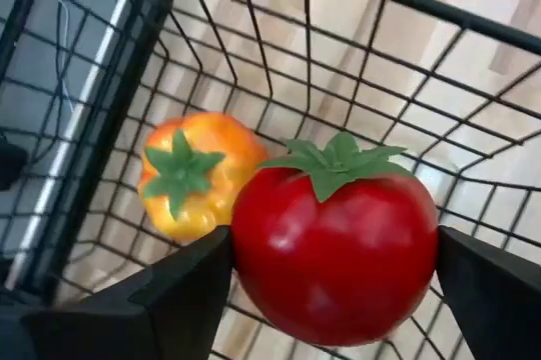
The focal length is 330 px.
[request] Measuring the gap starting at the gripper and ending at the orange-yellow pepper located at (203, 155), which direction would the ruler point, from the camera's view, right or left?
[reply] left
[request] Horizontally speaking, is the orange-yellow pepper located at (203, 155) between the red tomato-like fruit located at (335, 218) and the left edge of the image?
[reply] yes
